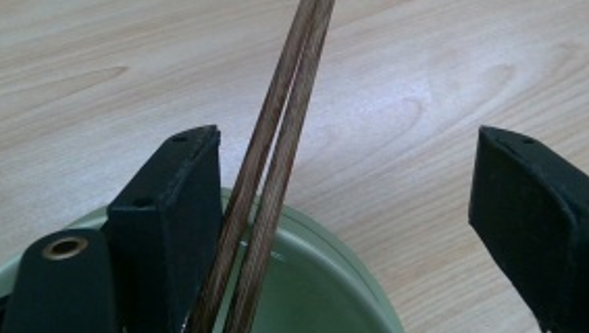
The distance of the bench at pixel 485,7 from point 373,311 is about 17.8 centimetres.
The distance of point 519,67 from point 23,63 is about 22.3 centimetres.
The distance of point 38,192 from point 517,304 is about 18.9 centimetres.
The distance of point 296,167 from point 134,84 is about 7.9 centimetres.
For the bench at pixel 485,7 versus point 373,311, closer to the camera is point 373,311.
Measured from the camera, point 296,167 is 18.6 centimetres away.
